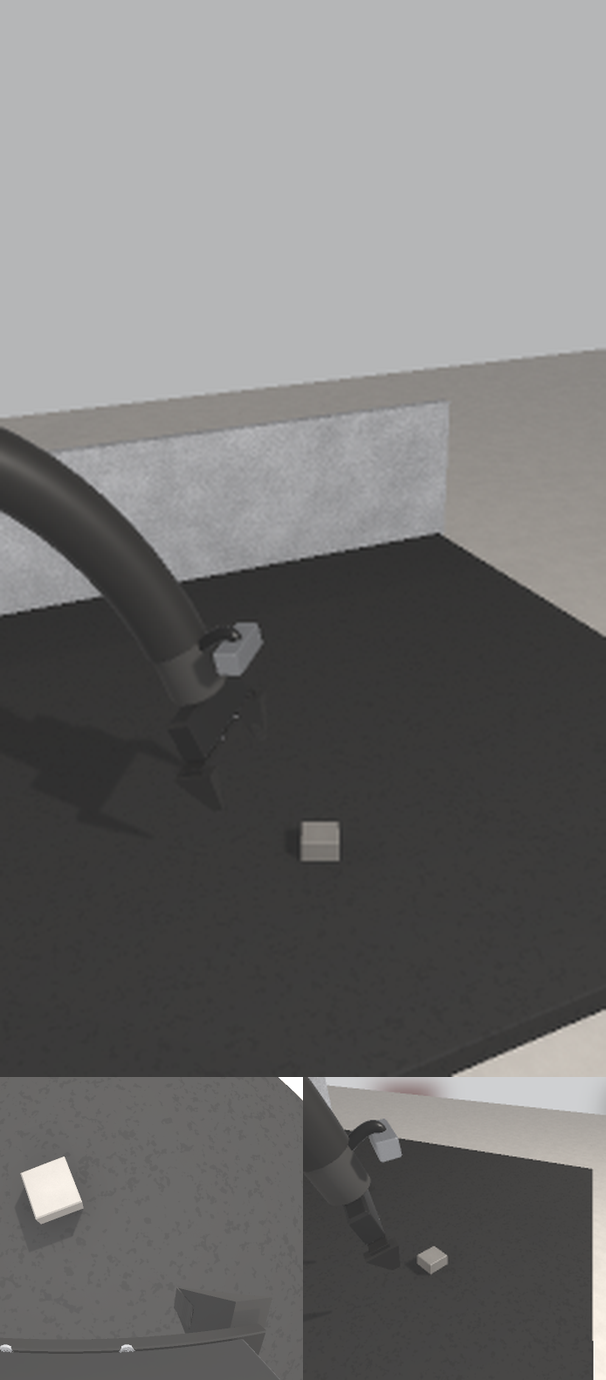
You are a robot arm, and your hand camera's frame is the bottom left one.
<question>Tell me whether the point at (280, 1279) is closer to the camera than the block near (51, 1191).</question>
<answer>no</answer>
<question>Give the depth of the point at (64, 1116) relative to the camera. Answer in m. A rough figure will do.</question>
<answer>0.23 m</answer>
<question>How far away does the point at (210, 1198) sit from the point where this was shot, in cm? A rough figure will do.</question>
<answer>24 cm</answer>
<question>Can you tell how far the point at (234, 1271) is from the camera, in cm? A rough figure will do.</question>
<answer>24 cm</answer>
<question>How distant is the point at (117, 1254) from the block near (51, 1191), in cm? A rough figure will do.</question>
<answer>7 cm</answer>
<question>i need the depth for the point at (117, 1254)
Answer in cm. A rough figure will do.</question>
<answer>22 cm</answer>
